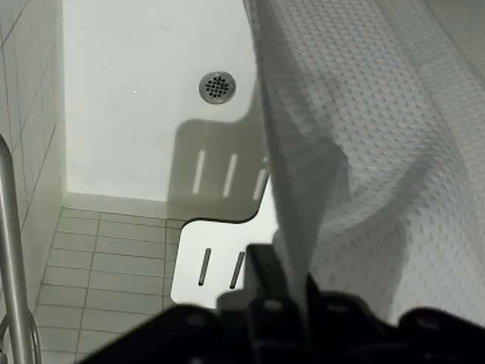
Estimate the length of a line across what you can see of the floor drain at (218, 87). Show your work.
True size ≈ 11.3 cm
Endpoints: (199, 87), (235, 87)
Apparent size = 235 − 199 = 36 px
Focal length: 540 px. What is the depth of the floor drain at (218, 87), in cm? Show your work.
Depth = focal length × true size ÷ apparent size = 540 × 11.3 ÷ 36 = 169.5 cm
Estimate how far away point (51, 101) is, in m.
1.48
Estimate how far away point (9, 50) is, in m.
1.00
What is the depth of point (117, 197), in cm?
195.0
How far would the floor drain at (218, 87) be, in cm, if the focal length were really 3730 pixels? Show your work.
Depth = focal length × true size ÷ apparent size = 3730 × 11.3 ÷ 36 = 1170.8 cm
